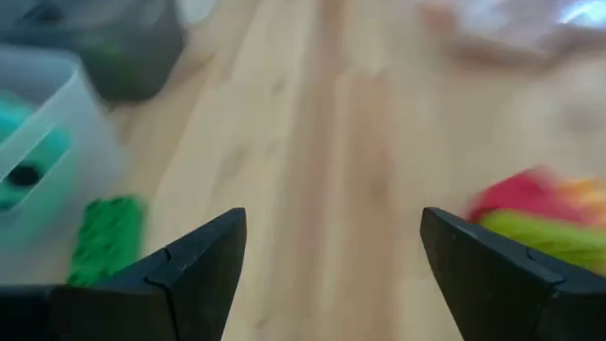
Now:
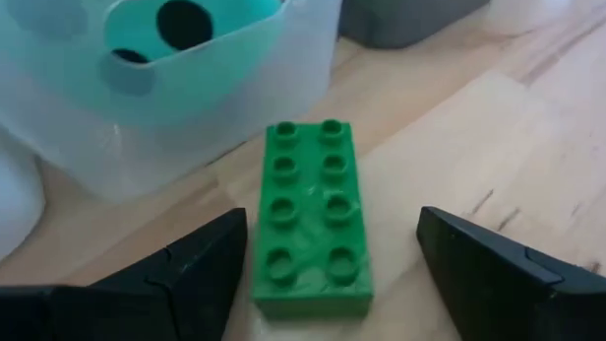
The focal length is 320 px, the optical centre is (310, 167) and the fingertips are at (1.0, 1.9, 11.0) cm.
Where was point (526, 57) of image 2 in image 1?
[222, 69]
